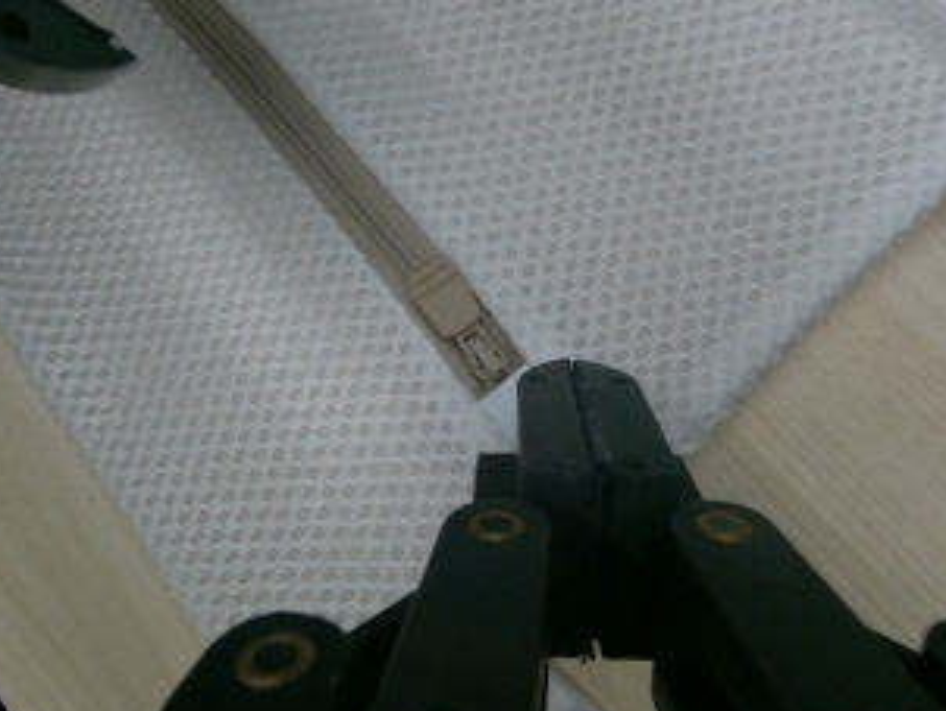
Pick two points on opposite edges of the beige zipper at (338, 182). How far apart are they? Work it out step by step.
Actual span ≈ 1.2 cm
Endpoints: (319, 198), (362, 163)
Span in the image = √((362 − 319)² + (198 − 163)²) = 55 px
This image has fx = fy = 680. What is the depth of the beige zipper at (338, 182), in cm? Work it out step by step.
Depth = focal length × actual span ÷ span in the image = 680 × 1.2 ÷ 55 = 14.8 cm
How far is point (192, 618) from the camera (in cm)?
13.9
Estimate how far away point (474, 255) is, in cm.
14.5
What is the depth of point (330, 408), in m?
0.144
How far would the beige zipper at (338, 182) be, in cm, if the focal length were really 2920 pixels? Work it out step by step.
Depth = focal length × actual span ÷ span in the image = 2920 × 1.2 ÷ 55 = 63.7 cm
